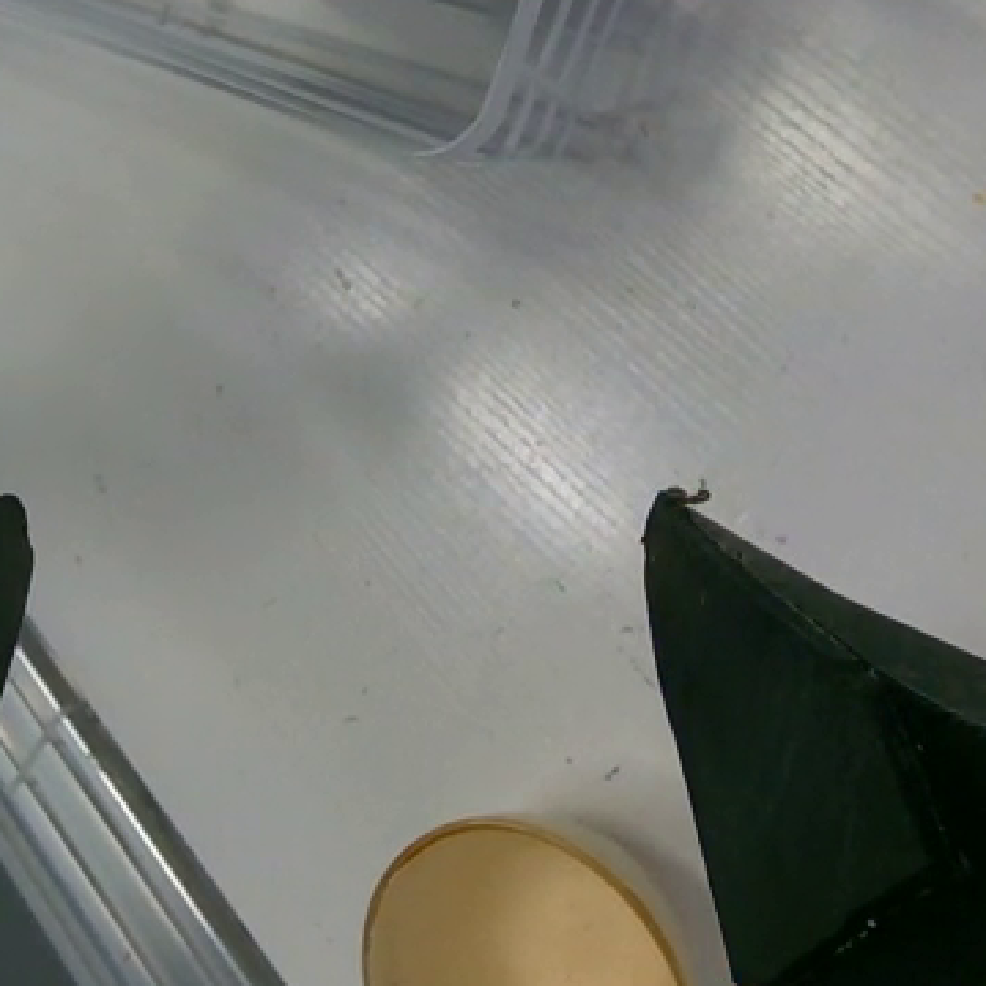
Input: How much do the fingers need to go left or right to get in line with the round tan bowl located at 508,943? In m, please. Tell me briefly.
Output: Probably 0.055m to the right.
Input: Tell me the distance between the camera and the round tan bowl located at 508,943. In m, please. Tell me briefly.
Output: Close to 0.380m.
